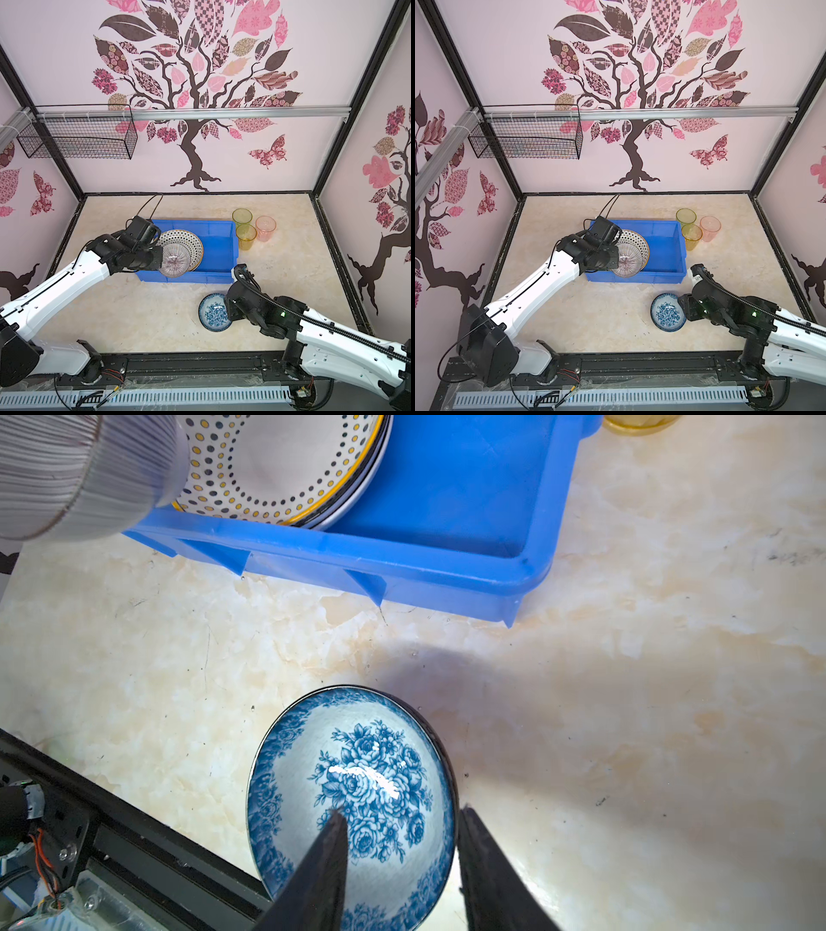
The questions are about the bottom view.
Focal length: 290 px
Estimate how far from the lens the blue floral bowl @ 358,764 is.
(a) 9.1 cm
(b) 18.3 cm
(b)
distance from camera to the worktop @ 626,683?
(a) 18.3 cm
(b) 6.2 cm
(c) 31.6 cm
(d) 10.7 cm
(a)
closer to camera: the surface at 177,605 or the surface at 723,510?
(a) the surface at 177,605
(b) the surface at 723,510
(b)
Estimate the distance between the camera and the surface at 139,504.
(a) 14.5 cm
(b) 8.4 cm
(a)
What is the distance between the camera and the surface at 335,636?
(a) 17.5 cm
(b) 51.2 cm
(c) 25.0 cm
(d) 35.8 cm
(c)
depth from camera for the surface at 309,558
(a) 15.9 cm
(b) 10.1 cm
(a)
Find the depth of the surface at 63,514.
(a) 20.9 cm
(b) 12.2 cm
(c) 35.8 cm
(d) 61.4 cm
(b)
